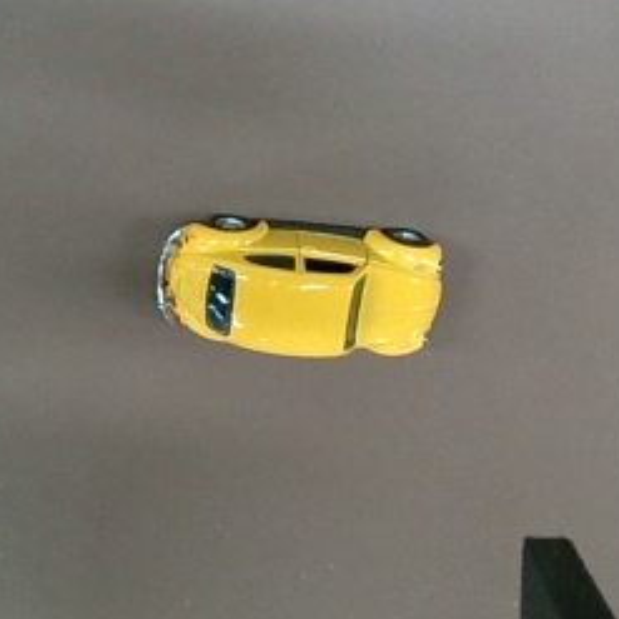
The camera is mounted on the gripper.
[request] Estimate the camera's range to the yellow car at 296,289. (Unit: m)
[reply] About 0.353 metres.
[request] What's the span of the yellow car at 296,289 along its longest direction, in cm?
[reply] About 10.8 centimetres.
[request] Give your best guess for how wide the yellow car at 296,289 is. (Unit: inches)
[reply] About 2.0 inches.
